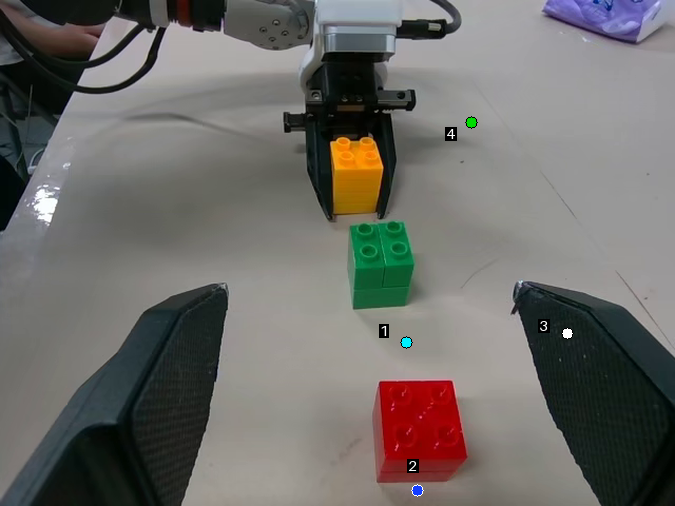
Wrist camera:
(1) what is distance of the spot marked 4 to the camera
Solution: It's about 35.6 cm away.
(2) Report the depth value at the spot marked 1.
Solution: 21.8 cm.
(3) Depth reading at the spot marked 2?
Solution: Maybe 17.0 cm.
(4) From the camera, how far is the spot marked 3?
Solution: The depth is 8.1 cm.
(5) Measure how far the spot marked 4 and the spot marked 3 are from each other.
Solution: Around 31.1 cm.
